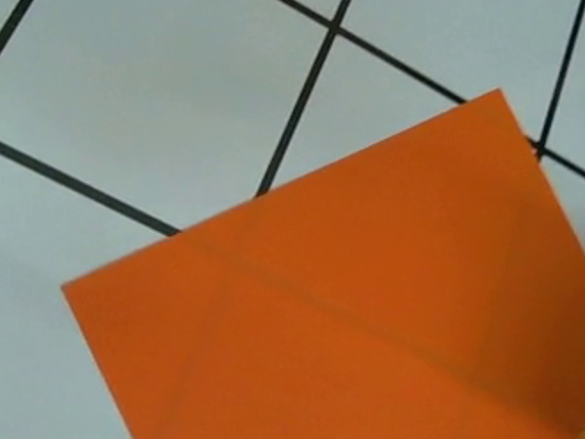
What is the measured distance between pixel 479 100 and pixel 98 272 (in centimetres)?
16.4

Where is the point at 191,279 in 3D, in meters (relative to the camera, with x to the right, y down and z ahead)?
(-0.033, 0.020, 0.231)

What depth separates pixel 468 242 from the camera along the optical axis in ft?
0.888

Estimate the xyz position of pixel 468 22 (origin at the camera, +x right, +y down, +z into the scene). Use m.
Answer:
(0.073, -0.082, 0.292)

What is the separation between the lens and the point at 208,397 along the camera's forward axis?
226 millimetres

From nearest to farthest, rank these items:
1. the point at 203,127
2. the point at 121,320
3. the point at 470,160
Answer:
the point at 121,320, the point at 203,127, the point at 470,160

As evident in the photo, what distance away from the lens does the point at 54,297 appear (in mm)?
216

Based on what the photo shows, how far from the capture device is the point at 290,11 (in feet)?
0.867

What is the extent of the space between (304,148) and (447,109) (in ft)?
0.211

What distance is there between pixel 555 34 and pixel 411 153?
0.096m

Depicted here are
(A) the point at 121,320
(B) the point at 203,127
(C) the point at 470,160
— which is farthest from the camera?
(C) the point at 470,160

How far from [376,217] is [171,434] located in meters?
0.104

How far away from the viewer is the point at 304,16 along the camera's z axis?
26.6cm

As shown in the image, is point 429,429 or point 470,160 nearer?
point 429,429

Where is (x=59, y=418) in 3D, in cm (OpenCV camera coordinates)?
(-7.0, 6.0, 20.9)

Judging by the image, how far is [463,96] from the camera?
0.283 meters

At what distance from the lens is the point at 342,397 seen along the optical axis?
241mm

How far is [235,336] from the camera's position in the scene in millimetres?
232

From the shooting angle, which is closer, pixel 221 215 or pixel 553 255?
pixel 221 215

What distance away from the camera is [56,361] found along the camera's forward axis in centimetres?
21.2

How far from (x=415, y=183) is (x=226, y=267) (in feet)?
0.265

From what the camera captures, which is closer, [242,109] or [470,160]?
[242,109]
